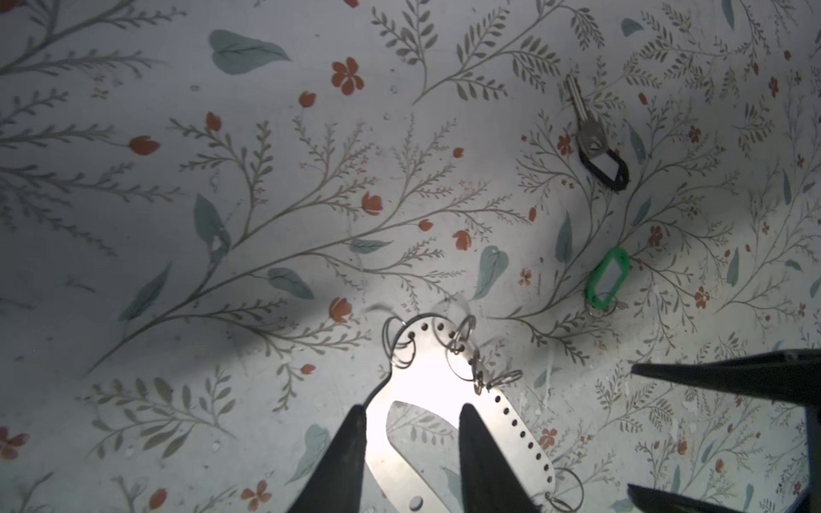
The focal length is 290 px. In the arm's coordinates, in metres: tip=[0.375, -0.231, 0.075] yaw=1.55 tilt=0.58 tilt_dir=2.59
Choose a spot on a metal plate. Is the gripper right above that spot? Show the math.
Metal plate: at (426, 385)
Where the gripper would land: (372, 363)
Error right in the picture ≈ 0.030 m
Error up in the picture ≈ -0.015 m
Picture right, in the arm's axes = (cos(yaw), sin(yaw)) = (cos(1.55), sin(1.55)) = (0.021, 1.000)
Picture up, in the arm's axes = (-sin(yaw), cos(yaw)) = (-1.000, 0.021)
Move = error right × picture right + error up × picture up = 0.030 × (0.021, 1.000) + (-0.015) × (-1.000, 0.021) = (0.016, 0.030) m
Target = tip + move = (0.375, -0.231) + (0.016, 0.030) = (0.391, -0.201) m
Length of the move = √(0.016² + 0.030²) = 0.034 m
Lined up (within 0.02 m)? 0.034 ≥ 0.02, so no
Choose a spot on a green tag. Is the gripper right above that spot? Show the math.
Green tag: at (608, 276)
Where the gripper would land: (372, 363)
Error right in the picture ≈ 0.167 m
Error up in the picture ≈ 0.039 m
Picture right, in the arm's axes = (cos(yaw), sin(yaw)) = (cos(1.55), sin(1.55)) = (0.021, 1.000)
Picture up, in the arm's axes = (-sin(yaw), cos(yaw)) = (-1.000, 0.021)
Move = error right × picture right + error up × picture up = 0.167 × (0.021, 1.000) + 0.039 × (-1.000, 0.021) = (-0.035, 0.168) m
Target = tip + move = (0.375, -0.231) + (-0.035, 0.168) = (0.340, -0.063) m
Length of the move = √((-0.035)² + 0.168²) = 0.172 m
Lined up (within 0.02 m)? 0.172 ≥ 0.02, so no
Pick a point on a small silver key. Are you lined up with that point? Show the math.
Small silver key: at (591, 136)
Where the gripper would land: (372, 363)
Error right in the picture ≈ 0.147 m
Error up in the picture ≈ 0.128 m
Picture right, in the arm's axes = (cos(yaw), sin(yaw)) = (cos(1.55), sin(1.55)) = (0.021, 1.000)
Picture up, in the arm's axes = (-sin(yaw), cos(yaw)) = (-1.000, 0.021)
Move = error right × picture right + error up × picture up = 0.147 × (0.021, 1.000) + 0.128 × (-1.000, 0.021) = (-0.125, 0.150) m
Target = tip + move = (0.375, -0.231) + (-0.125, 0.150) = (0.250, -0.081) m
Length of the move = √((-0.125)² + 0.150²) = 0.195 m
Lined up (within 0.02 m)? 0.195 ≥ 0.02, so no
